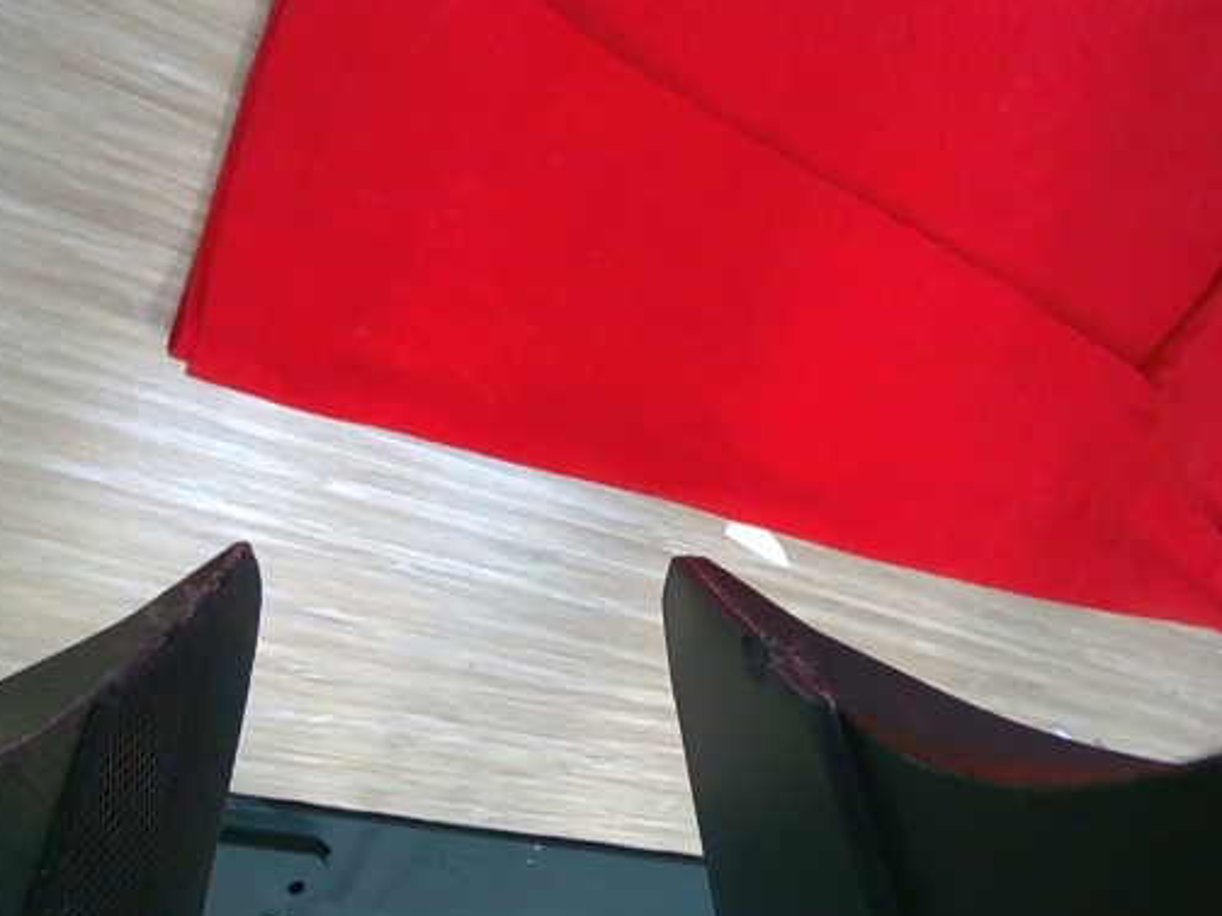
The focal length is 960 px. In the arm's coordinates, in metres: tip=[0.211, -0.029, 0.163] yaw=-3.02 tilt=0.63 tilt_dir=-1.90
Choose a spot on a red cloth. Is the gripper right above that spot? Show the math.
Red cloth: pixel (815, 200)
Going straight down, the gripper lands at: (320, 356)
Error right in the picture ≈ 0.166 m
Error up in the picture ≈ 0.043 m
Picture right, in the arm's axes = (cos(yaw), sin(yaw)) = (cos(-3.02), sin(-3.02)) = (-0.993, -0.121)
Picture up, in the arm's axes = (-sin(yaw), cos(yaw)) = (0.121, -0.993)
Move = error right × picture right + error up × picture up = 0.166 × (-0.993, -0.121) + 0.043 × (0.121, -0.993) = (-0.160, -0.063) m
New position = tip + move = (0.211, -0.029) + (-0.160, -0.063) = (0.051, -0.092) m
Length of the move = √((-0.160)² + (-0.063)²) = 0.172 m
Lined up (within 0.02 m)? 0.172 ≥ 0.02, so no
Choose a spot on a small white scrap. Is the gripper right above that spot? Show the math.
Small white scrap: pixel (761, 540)
Going straight down, the gripper lands at: (320, 356)
Error right in the picture ≈ 0.164 m
Error up in the picture ≈ -0.084 m
Picture right, in the arm's axes = (cos(yaw), sin(yaw)) = (cos(-3.02), sin(-3.02)) = (-0.993, -0.121)
Picture up, in the arm's axes = (-sin(yaw), cos(yaw)) = (0.121, -0.993)
Move = error right × picture right + error up × picture up = 0.164 × (-0.993, -0.121) + (-0.084) × (0.121, -0.993) = (-0.173, 0.064) m
New position = tip + move = (0.211, -0.029) + (-0.173, 0.064) = (0.038, 0.035) m
Length of the move = √((-0.173)² + 0.064²) = 0.184 m
Lined up (within 0.02 m)? 0.184 ≥ 0.02, so no
